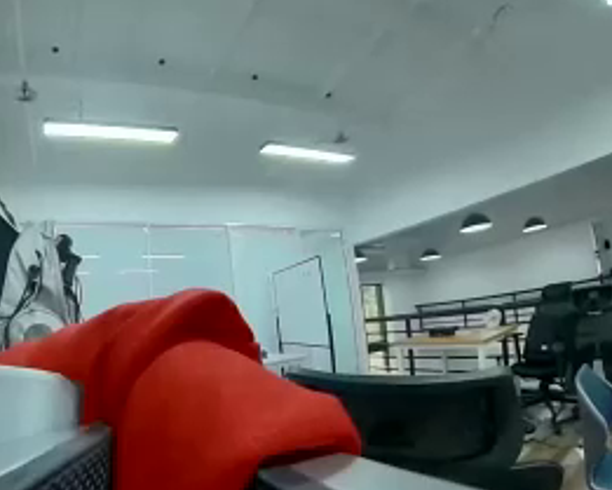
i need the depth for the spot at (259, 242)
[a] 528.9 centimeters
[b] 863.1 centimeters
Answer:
a
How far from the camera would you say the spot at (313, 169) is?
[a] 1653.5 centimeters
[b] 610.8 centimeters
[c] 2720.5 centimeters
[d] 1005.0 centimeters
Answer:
b
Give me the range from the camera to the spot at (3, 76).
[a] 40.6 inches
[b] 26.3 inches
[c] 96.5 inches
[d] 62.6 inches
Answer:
c
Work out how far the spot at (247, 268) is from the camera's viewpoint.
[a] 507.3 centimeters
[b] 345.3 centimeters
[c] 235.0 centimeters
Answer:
a
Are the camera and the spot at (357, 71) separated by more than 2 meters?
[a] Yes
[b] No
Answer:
a
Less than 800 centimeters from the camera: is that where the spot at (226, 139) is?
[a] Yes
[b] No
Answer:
a
